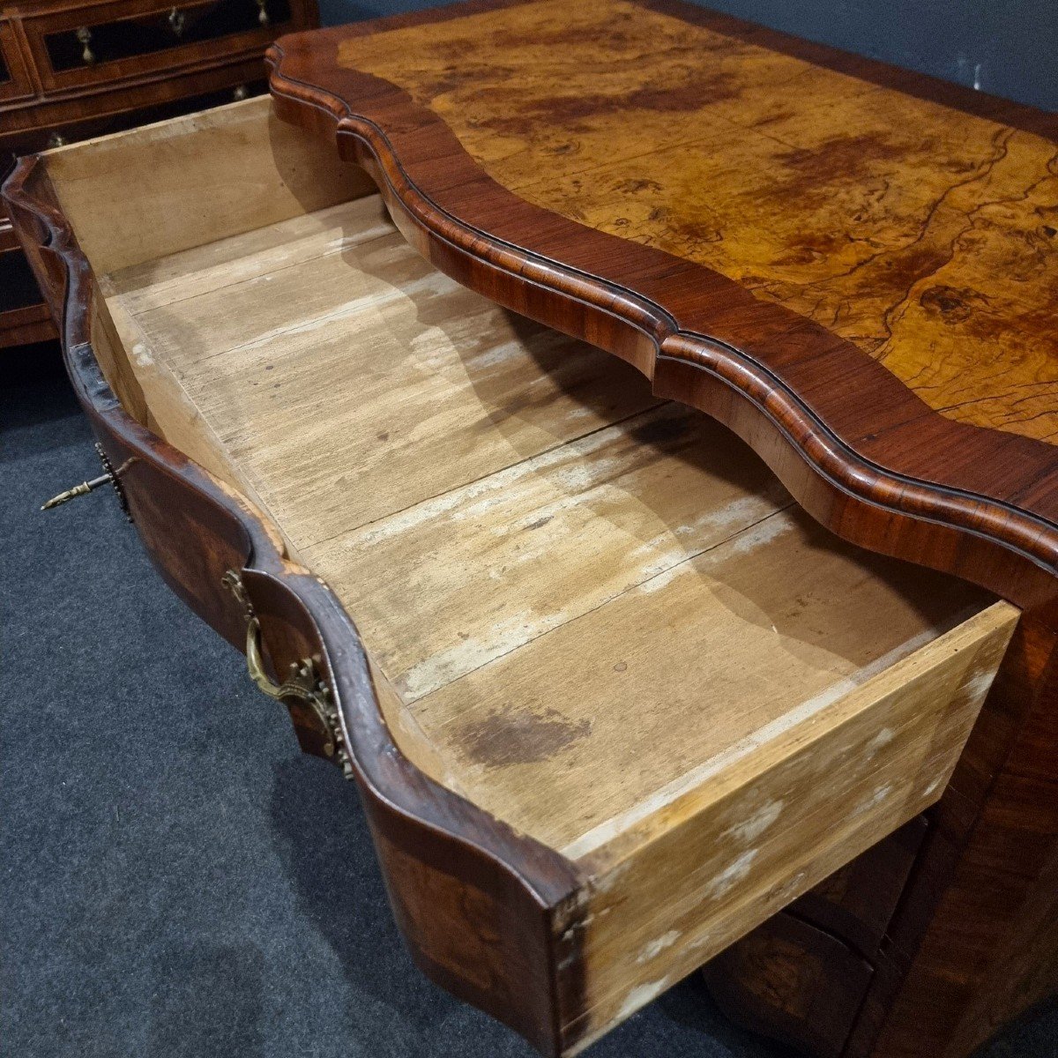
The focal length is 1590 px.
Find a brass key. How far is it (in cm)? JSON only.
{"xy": [78, 491], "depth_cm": 115.7}
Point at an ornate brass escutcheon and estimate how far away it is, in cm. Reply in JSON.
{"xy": [295, 681], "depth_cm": 93.4}
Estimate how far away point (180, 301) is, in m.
1.38
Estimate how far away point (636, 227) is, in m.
1.10
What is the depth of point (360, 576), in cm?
106.6
